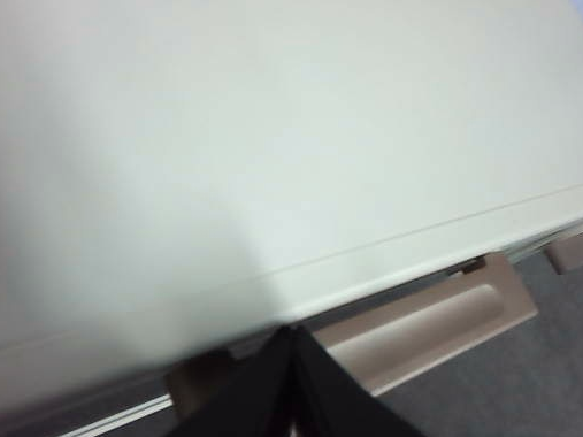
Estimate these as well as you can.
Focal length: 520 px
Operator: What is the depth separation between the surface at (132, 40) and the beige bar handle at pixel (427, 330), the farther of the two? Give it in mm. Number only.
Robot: 26
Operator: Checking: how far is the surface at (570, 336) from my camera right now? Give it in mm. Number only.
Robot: 491
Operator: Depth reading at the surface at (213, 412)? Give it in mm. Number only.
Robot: 88
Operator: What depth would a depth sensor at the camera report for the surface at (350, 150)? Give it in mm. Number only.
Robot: 163
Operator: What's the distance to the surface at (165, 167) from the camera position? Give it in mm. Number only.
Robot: 133
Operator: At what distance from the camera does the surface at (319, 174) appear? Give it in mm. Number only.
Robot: 154
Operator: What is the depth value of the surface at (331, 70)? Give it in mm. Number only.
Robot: 171
